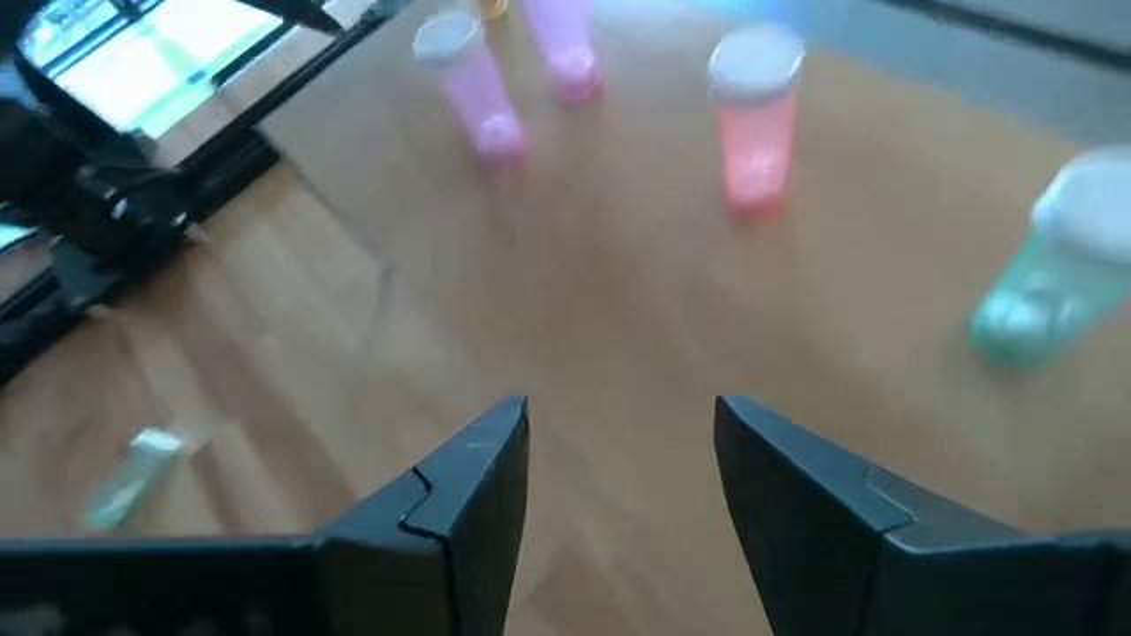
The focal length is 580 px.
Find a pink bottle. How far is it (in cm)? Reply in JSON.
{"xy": [449, 45], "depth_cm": 21.1}
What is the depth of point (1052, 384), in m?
0.163
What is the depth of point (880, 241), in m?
0.196
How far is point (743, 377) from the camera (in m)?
0.187
